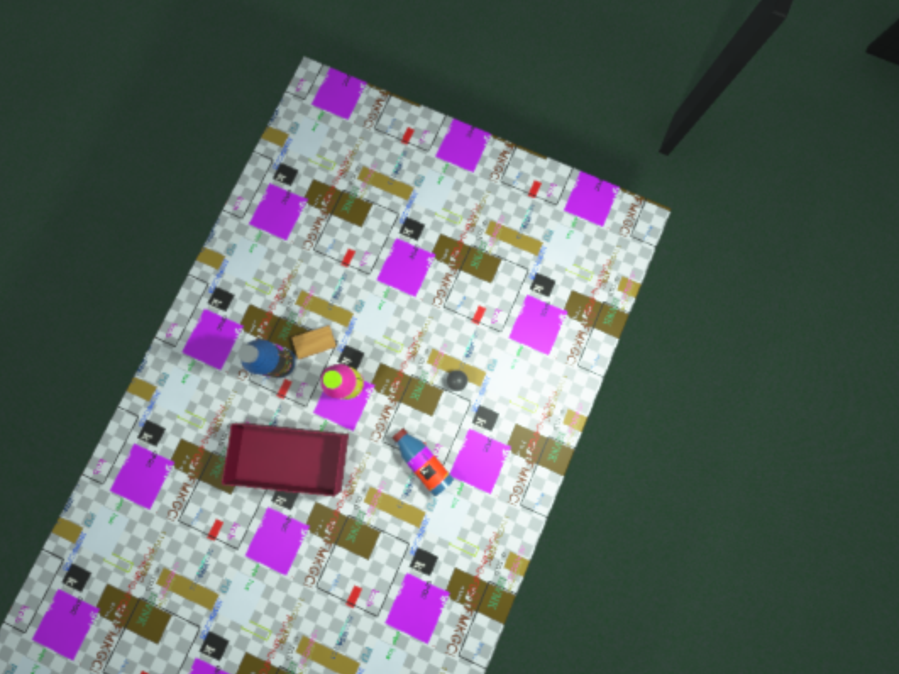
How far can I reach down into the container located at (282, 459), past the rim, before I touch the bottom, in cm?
6.1
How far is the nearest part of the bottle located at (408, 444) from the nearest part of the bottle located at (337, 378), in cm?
10.7
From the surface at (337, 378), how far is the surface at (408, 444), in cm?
20.1
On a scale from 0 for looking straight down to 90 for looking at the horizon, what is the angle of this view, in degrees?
8
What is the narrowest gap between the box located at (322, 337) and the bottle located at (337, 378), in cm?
4.7
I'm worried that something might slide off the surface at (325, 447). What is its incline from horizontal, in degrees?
0
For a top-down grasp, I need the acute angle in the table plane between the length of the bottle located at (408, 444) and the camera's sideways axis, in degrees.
49
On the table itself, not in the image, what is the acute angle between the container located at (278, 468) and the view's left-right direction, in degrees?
6
